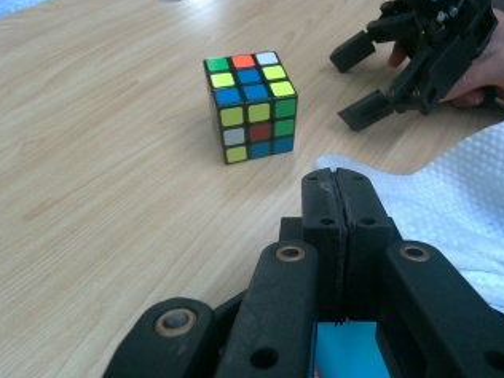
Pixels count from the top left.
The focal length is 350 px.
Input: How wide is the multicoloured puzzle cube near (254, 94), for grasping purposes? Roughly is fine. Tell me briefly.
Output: Looks like 0.06 m.
